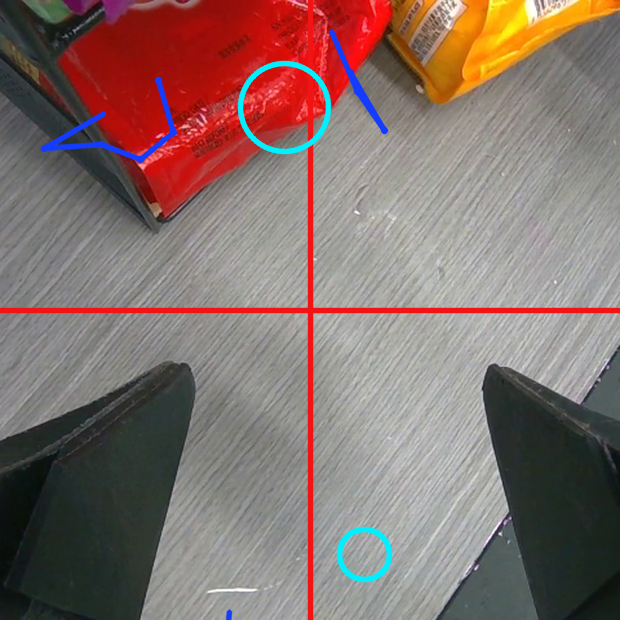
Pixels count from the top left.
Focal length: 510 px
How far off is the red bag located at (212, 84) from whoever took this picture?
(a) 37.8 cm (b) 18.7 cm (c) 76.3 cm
b
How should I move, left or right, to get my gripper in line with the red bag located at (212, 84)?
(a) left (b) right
a
